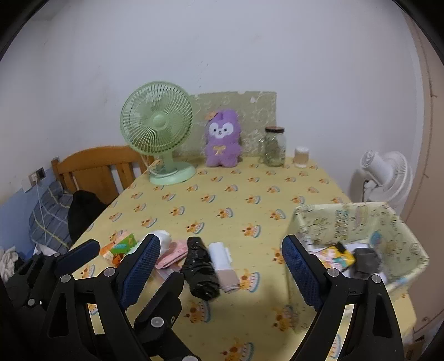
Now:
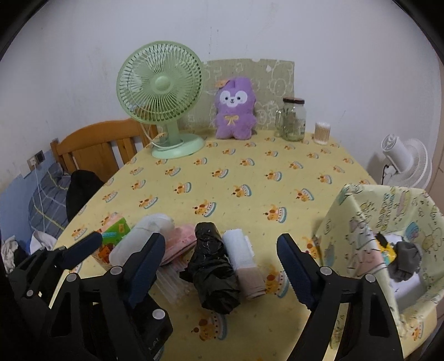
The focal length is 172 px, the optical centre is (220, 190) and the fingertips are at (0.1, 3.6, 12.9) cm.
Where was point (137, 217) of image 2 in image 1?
[140, 234]
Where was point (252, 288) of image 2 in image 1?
[228, 284]
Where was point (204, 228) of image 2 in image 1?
[193, 240]
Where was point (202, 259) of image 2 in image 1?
[192, 262]
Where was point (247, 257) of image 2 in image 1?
[226, 262]
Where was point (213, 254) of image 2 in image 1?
[200, 259]
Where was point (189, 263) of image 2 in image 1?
[182, 266]
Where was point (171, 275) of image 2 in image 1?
[169, 275]
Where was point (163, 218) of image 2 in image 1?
[163, 233]
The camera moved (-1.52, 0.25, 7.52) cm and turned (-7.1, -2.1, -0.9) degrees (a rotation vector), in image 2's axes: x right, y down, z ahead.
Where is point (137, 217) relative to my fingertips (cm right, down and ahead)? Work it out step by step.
In image 1: (140, 234)
Lens distortion: too large to triangulate
Estimated depth ≈ 27.7 cm
Right of the camera ≈ -14.8 cm
Down from the camera ≈ 4.8 cm
From the fingertips = (right, down, depth) − fingertips = (-14.8, 4.8, 27.7) − (0.1, 3.6, 12.9) = (-14.9, 1.2, 14.8) cm
Between the fingers? no
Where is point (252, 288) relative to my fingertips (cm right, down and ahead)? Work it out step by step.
In image 1: (228, 284)
Lens distortion: large, but it has little effect on this depth
Without the rotation = (228, 284) rotated by (7.1, 2.1, 0.9) degrees = (232, 258)
Parallax in y = 258 − 288 = -30 px
Pixels from centre = 258 − 190 = 68 px
Depth = (focal length × move down − pixels from centre × move ahead) / parallax = (172 × 0.25 − 68 × 7.52) / (-30) = (43 − 511.36) / (-30) = -468.36 / (-30) = 15.6 cm
Right of the camera ≈ 3.3 cm
Down from the camera ≈ 10.3 cm
From the fingertips = (right, down, depth) − fingertips = (3.3, 10.3, 15.6) − (0.1, 3.6, 12.9) = (3.2, 6.7, 2.7) cm
Between the fingers? no
